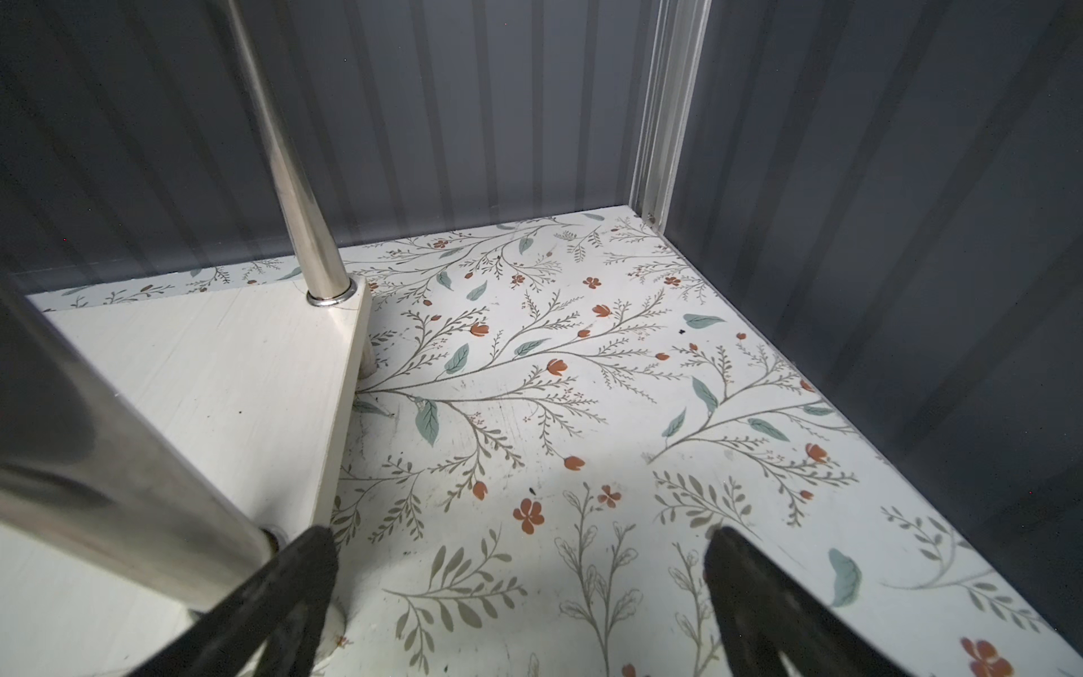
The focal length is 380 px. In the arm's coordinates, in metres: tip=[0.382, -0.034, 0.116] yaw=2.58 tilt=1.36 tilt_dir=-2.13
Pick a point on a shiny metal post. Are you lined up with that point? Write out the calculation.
Shiny metal post: at (333, 285)
Going straight down, the gripper lands at: (523, 665)
Error right in the image ≈ -0.115 m
Error up in the image ≈ 0.160 m
Image right, in the arm's axes = (cos(yaw), sin(yaw)) = (cos(2.58), sin(2.58)) = (-0.846, 0.533)
Image up, in the arm's axes = (-sin(yaw), cos(yaw)) = (-0.533, -0.846)
Move = error right × image right + error up × image up = -0.115 × (-0.846, 0.533) + 0.160 × (-0.533, -0.846) = (0.012, -0.197) m
Goal = tip + move = (0.382, -0.034) + (0.012, -0.197) = (0.394, -0.231) m
Length of the move = √(0.012² + (-0.197)²) = 0.197 m
Lined up (within 0.02 m)? 0.197 ≥ 0.02, so no
